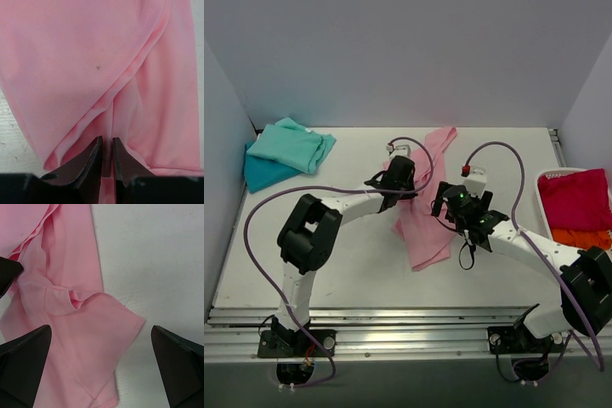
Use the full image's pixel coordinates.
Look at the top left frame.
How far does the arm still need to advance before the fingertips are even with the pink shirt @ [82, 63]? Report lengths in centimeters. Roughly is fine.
Measured along the approach axis, the fingertips are short of the pink shirt @ [82, 63] by 6 cm.
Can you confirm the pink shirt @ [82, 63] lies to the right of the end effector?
no
